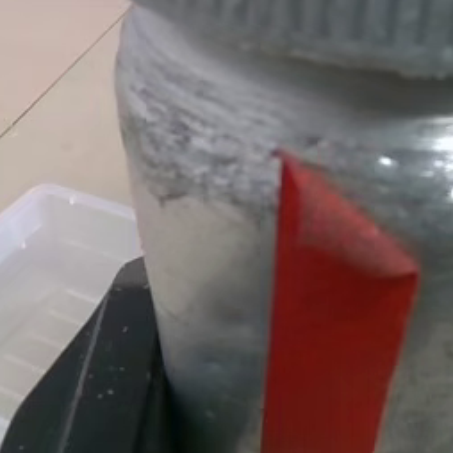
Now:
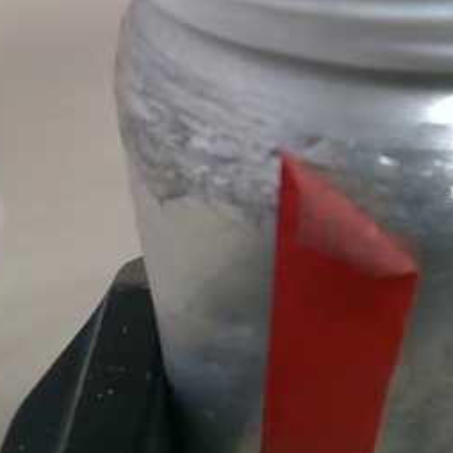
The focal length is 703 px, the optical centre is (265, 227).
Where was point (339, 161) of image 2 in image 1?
moved
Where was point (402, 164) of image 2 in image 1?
moved
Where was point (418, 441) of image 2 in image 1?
on the gripper
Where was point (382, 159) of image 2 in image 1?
moved
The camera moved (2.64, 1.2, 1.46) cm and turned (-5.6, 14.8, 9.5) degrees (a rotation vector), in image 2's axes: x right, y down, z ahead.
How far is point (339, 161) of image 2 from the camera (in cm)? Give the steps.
Match in image 1: it moved, so can't triangulate
Depth ≈ 5.2 cm
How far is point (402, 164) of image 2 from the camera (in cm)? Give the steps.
Match in image 1: it moved, so can't triangulate
Depth ≈ 5.2 cm
